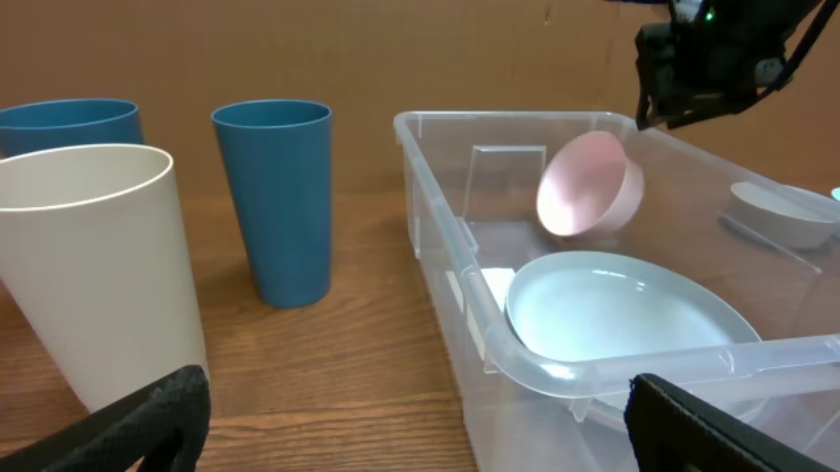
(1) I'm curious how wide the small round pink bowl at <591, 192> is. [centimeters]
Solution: Approximately 10.5 cm.
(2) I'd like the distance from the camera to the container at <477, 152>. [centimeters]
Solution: Approximately 48.8 cm.
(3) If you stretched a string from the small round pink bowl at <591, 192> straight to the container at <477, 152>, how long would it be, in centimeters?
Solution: Approximately 13.2 cm.
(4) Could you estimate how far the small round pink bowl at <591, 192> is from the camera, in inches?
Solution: Approximately 18.0 in.
